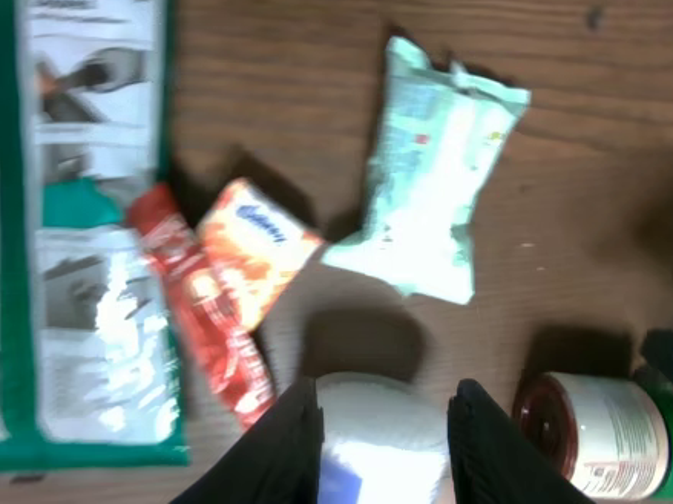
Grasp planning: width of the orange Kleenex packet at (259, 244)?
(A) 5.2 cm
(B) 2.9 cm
A

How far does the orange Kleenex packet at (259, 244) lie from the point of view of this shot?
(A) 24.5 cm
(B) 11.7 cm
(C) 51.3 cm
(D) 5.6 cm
A

